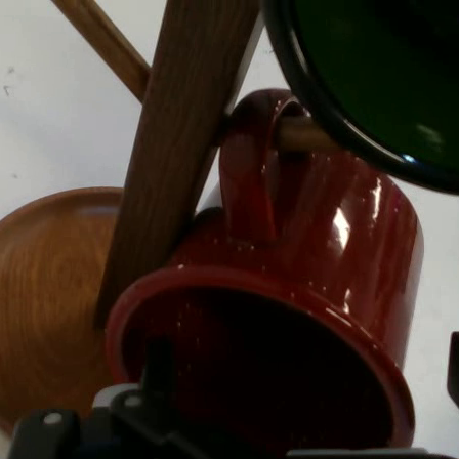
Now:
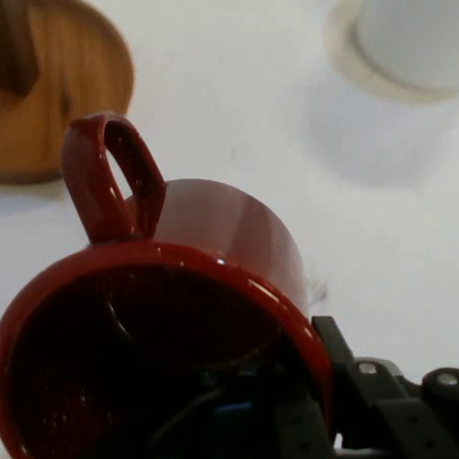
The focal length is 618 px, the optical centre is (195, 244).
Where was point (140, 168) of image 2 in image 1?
moved
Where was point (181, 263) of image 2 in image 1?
moved
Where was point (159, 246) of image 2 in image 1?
moved
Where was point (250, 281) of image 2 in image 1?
moved
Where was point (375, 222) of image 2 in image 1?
out of view
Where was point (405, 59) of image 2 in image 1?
out of view
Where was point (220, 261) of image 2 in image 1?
moved
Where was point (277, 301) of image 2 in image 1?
moved
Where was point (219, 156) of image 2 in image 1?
out of view
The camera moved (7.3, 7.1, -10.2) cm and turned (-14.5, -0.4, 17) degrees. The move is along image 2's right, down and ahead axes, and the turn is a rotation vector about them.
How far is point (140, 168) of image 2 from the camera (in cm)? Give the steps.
Match in image 1: it moved, so can't triangulate
Estimated depth ≈ 18.6 cm
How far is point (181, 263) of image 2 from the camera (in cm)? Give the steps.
Match in image 1: it moved, so can't triangulate
Estimated depth ≈ 13.4 cm
